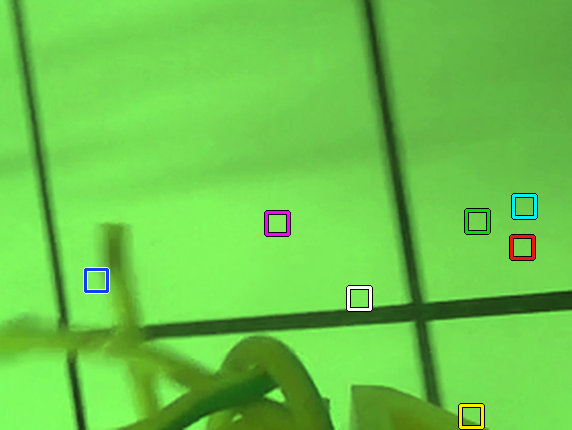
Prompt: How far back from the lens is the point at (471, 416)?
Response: 17.5 cm.

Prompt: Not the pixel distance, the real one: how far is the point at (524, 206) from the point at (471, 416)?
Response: About 4.7 cm apart.

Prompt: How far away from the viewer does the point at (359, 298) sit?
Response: Depth: 18.3 cm.

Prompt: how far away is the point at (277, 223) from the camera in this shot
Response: Close to 19.0 cm.

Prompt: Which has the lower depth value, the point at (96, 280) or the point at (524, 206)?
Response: Going with the point at (524, 206).

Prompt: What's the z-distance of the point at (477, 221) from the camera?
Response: The camera is 16.9 cm from the point at (477, 221).

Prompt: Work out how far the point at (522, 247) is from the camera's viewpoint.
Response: It's roughly 16.5 cm from the lens.

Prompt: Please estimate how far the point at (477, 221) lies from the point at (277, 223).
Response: Somewhere around 4.7 cm.

